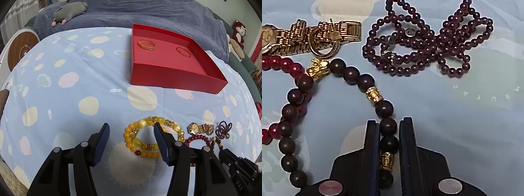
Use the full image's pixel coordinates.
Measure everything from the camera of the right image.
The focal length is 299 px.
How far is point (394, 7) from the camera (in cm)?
15.9
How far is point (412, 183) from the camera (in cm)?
8.4
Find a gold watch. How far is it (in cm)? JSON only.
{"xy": [292, 37], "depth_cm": 15.7}
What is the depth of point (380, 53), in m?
0.144
